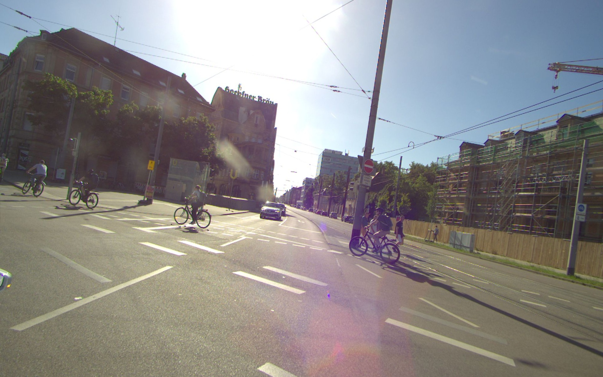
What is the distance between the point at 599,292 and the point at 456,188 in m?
33.8

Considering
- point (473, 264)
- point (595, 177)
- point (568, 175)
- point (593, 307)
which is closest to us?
point (593, 307)

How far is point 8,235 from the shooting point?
21.9 feet

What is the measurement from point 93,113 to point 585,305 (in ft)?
130

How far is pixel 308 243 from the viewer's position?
13.2 meters

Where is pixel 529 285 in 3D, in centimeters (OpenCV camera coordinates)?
(847, 318, 1160)

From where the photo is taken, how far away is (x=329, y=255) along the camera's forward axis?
10.6m

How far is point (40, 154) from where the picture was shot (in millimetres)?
37646

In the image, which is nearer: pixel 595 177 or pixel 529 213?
pixel 595 177

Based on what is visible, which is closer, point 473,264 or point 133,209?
point 473,264

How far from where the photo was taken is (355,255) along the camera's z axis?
11499mm

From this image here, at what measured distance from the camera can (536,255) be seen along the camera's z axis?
77.5 ft

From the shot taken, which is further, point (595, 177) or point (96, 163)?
point (96, 163)

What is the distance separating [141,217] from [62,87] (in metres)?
26.9

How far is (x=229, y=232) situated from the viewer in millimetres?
13168

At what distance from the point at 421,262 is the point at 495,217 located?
98.6ft

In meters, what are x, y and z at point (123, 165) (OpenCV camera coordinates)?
(-22.73, -3.83, 39.25)

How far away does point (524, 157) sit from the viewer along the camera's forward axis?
3247cm

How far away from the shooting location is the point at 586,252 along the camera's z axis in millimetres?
20131

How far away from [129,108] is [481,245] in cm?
4099

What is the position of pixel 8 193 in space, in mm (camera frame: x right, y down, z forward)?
(-15476, -166, 16258)

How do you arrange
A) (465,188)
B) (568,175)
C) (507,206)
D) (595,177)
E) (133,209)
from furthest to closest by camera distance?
(465,188)
(507,206)
(568,175)
(595,177)
(133,209)

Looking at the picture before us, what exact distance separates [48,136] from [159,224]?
3669cm
